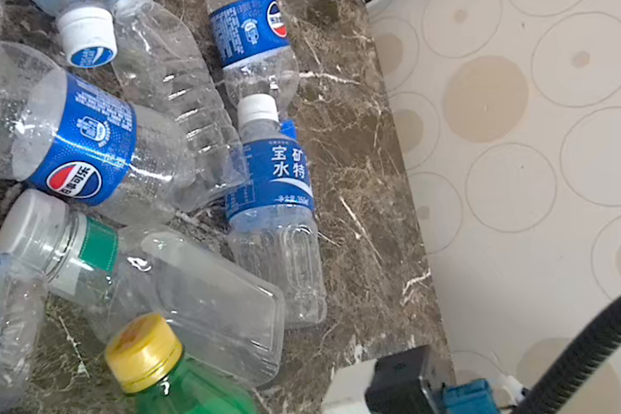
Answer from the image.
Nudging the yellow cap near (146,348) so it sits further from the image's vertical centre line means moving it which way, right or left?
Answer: Left
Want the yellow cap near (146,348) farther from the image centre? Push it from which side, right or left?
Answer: Right
